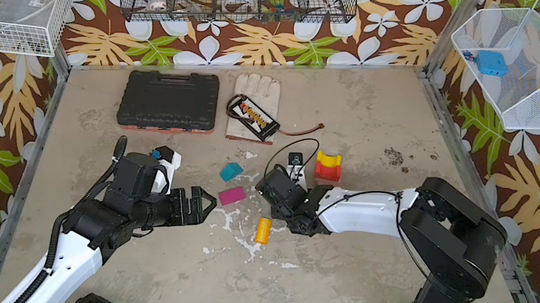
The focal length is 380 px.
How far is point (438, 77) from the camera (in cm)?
124.7
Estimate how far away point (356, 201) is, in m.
0.610
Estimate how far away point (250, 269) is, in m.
0.845
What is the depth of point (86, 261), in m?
0.507
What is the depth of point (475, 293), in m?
0.466
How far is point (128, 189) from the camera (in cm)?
59.3
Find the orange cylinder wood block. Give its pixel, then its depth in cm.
(262, 233), 88.1 cm
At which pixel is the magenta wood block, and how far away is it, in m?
(236, 195), 0.962 m
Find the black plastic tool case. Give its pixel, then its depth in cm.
(149, 100), 109.4 cm
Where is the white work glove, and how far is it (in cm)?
(263, 91), 115.1 cm
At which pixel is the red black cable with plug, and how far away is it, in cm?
(321, 125), 108.4 cm
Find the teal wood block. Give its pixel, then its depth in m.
(228, 173), 0.977 m
